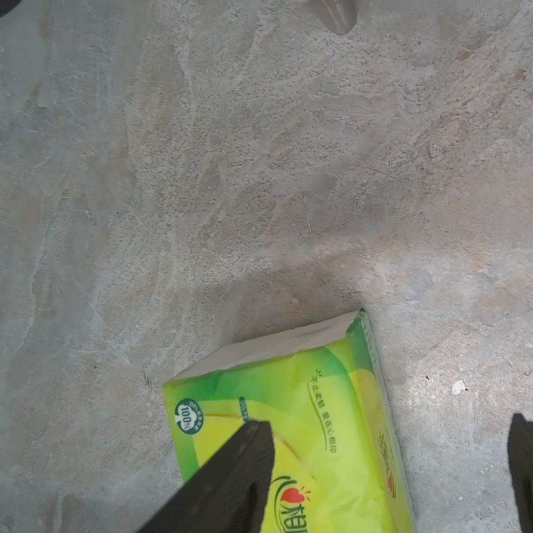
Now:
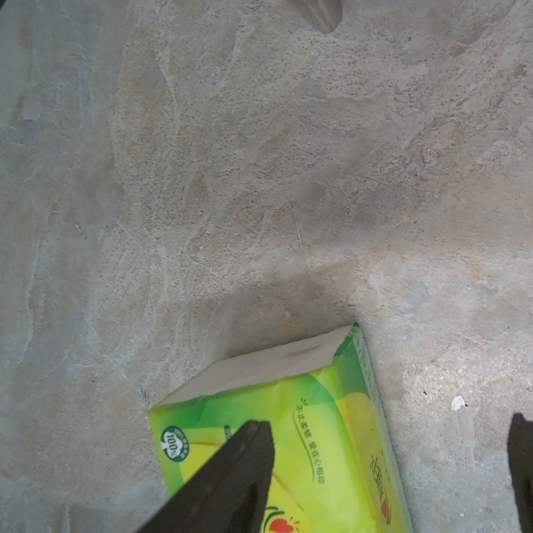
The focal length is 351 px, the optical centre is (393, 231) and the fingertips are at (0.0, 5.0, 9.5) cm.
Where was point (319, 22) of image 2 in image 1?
[335, 24]
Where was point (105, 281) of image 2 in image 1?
[113, 267]
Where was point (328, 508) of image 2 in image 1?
[339, 477]
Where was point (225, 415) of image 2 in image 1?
[240, 387]
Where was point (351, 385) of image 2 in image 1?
[361, 361]
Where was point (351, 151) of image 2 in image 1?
[361, 145]
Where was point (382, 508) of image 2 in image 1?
[388, 482]
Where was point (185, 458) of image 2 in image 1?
[199, 431]
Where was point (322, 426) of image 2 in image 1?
[335, 397]
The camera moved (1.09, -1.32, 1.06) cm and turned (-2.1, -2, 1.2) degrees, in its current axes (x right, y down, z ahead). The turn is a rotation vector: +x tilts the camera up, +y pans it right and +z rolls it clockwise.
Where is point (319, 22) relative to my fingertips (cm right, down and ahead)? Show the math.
Same point in image 1: (335, 24)
Lens distortion: small
With the camera's turn undone = (335, 24) rotated by (2.1, 2, -1.2) degrees = (342, 9)
Disparity in x = 342 - 319 = 23 px
Pixels from centre = 342 - 393 = -51 px
Depth = (focal length · move right - pixels from centre · move ahead) / disparity = (351 · 1.09 - (-51) · 1.06) / 23 = (382.59 - (-54.06)) / 23 = 436.65 / 23 = 19.0 cm
Right of the camera ≈ -4.0 cm
Down from the camera ≈ -10.6 cm
From the fingertips = (right, down, depth) - fingertips = (-4.0, -10.6, 19.0) - (0.0, 5.0, 9.5) = (-4.0, -15.6, 9.5) cm
Between the fingers? no
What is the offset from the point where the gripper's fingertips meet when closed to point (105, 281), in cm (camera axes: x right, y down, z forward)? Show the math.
Same point in image 1: (113, 267)
Lens distortion: small
With the camera's turn undone = (113, 267) rotated by (2.1, 2, -1.2) degrees = (134, 259)
Disparity in x = 134 - 105 = 29 px
Pixels from centre = 134 - 393 = -259 px
Depth = (focal length · move right - pixels from centre · move ahead) / disparity = (351 · 1.09 - (-259) · 1.06) / 29 = (382.59 - (-274.54)) / 29 = 657.13 / 29 = 22.7 cm
Right of the camera ≈ -18.6 cm
Down from the camera ≈ 3.0 cm
From the fingertips = (right, down, depth) - fingertips = (-18.6, 3.0, 22.7) - (0.0, 5.0, 9.5) = (-18.6, -2.0, 13.2) cm
Between the fingers? no
